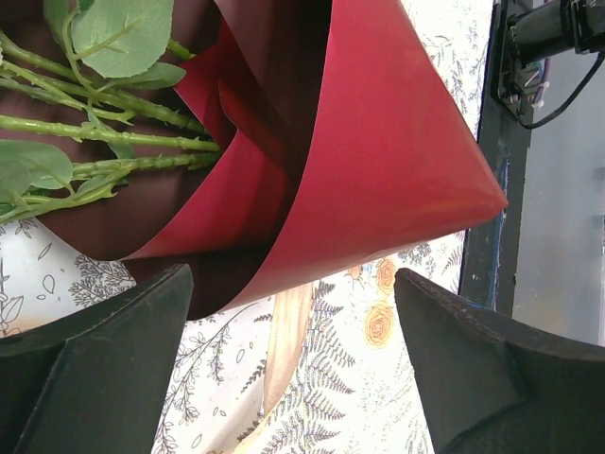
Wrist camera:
How far is the spot at (181, 247) from me, looking through this camera?

161 mm.

From the camera's point of view, which is nearer: the spot at (428, 226) or the spot at (596, 156)?

The spot at (428, 226).

Identify the one closer to the camera: the spot at (496, 58) or the spot at (91, 78).

The spot at (91, 78).

So how far away from us is the spot at (192, 237) in this picture?

157 mm.

In this picture, how far from the camera is the spot at (182, 285)?

138 mm.

